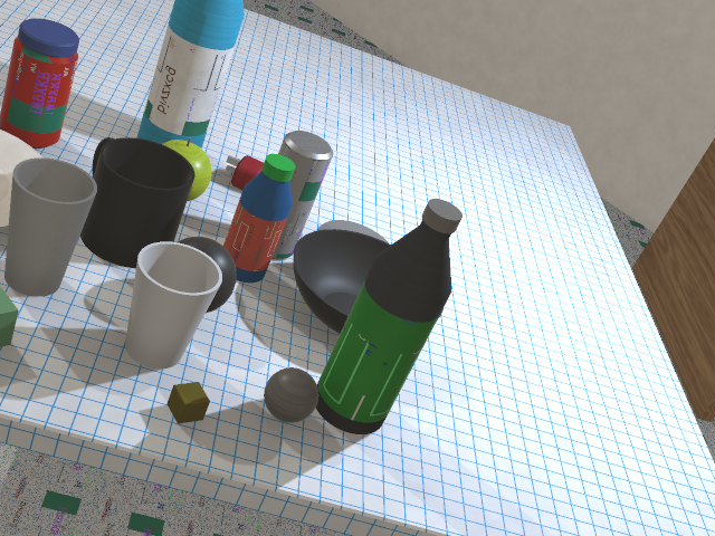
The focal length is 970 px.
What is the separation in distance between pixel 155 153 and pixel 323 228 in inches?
9.33

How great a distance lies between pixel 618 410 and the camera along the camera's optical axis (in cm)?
104.9

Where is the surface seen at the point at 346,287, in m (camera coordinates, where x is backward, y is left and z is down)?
(-1.040, 0.011, 0.021)

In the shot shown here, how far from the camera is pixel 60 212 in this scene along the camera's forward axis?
0.799 m

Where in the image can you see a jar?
(39, 82)

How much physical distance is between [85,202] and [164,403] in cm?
18.0

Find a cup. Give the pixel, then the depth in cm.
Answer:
(45, 222), 80.3 cm

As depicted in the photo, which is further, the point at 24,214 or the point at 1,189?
the point at 1,189

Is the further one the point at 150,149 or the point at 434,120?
the point at 434,120

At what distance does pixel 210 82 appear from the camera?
1.079 metres

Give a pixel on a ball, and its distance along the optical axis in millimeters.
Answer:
[291,394], 813 millimeters

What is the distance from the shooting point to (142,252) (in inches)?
31.74

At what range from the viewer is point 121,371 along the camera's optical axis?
0.818m

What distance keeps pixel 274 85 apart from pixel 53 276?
0.649m

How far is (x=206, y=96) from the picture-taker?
3.572 feet

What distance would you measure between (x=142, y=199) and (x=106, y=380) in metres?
0.182

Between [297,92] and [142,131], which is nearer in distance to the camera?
[142,131]

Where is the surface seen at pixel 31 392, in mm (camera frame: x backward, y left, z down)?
(-762, 256, 98)

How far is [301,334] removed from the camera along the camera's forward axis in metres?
0.952

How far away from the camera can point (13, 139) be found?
1.019 meters

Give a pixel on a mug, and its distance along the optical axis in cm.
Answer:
(132, 204), 89.9 cm
